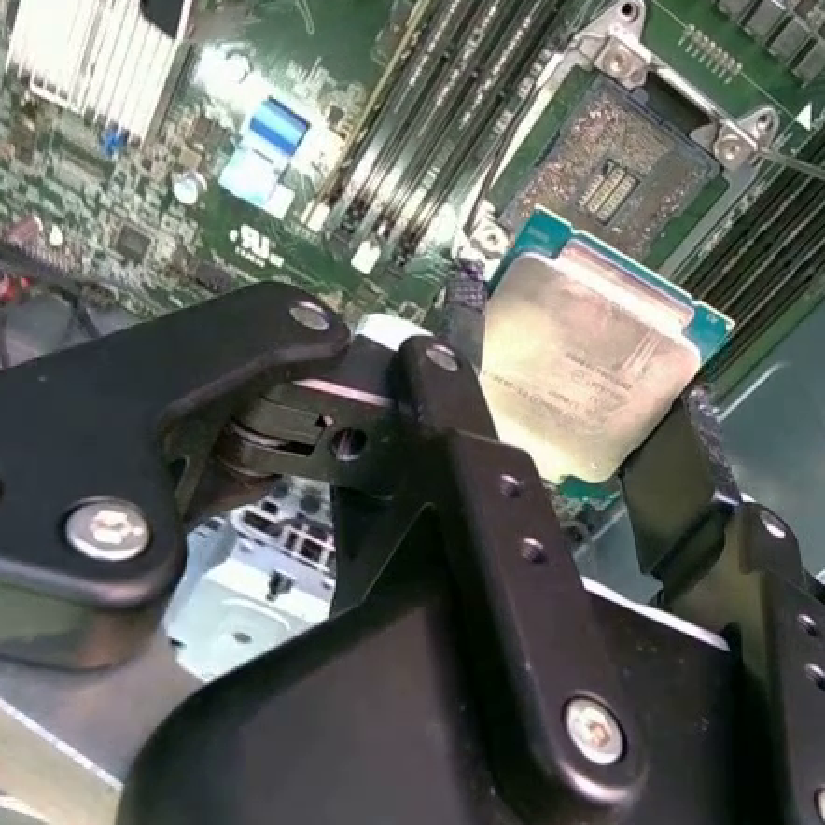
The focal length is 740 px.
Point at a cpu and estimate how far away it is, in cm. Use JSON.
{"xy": [594, 344], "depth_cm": 14.1}
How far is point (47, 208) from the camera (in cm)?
26.3
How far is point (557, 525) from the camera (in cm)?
8.4
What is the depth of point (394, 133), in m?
0.241
